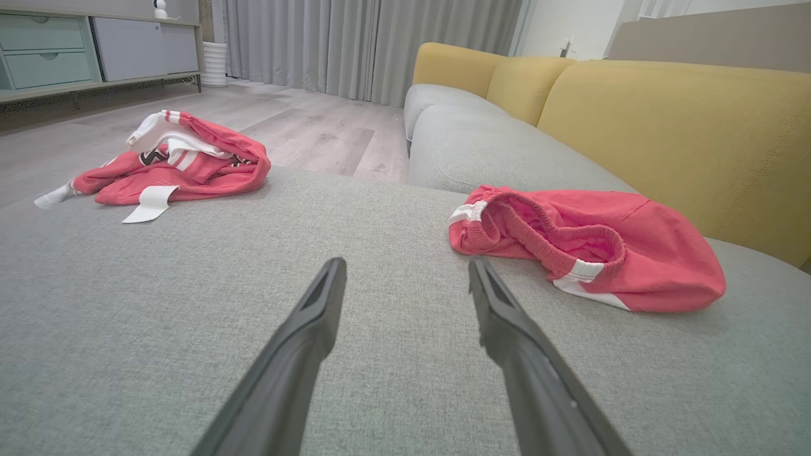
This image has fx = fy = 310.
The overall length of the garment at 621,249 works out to 23.9 centimeters.
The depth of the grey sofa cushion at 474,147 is 78.4 centimeters.
